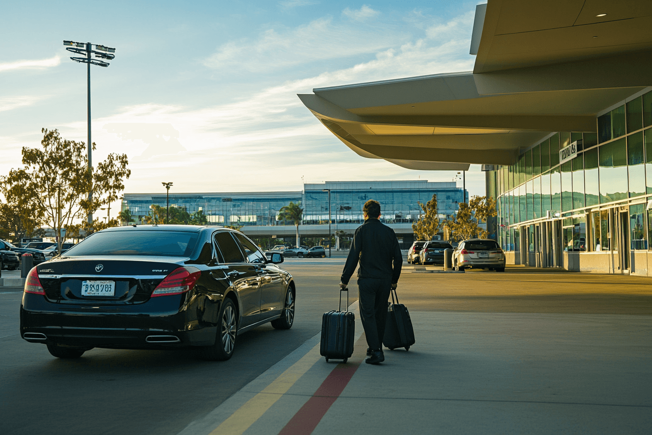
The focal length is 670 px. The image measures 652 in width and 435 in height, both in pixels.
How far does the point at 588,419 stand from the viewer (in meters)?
4.86

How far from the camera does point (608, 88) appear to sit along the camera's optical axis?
2091 centimetres

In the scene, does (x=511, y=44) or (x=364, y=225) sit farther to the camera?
(x=511, y=44)

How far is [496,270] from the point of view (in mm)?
32219

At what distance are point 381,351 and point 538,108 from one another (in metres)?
21.9

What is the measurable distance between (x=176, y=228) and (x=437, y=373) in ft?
11.7

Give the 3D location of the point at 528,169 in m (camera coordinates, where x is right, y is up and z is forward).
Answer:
(12.09, 2.89, 40.31)

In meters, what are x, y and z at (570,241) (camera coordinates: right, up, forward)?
(11.82, -1.16, 32.53)

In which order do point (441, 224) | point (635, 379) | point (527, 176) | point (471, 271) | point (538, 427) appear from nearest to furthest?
point (538, 427), point (635, 379), point (471, 271), point (527, 176), point (441, 224)

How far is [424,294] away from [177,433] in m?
12.9

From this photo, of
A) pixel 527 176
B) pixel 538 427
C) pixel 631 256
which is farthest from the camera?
pixel 527 176

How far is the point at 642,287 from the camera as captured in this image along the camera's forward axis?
61.7 feet

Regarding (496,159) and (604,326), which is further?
(496,159)

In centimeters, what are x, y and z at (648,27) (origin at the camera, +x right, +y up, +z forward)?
(808, 474, 1688)

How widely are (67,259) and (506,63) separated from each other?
1639 centimetres

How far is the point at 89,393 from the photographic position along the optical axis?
5.86 metres

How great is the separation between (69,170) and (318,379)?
1948 centimetres

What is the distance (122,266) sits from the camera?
6.73 m

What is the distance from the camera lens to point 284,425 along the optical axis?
4.72 meters

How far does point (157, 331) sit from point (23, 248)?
1413 inches

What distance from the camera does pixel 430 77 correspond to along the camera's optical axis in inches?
906

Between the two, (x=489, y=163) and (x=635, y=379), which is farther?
(x=489, y=163)

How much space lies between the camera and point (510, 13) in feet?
51.1
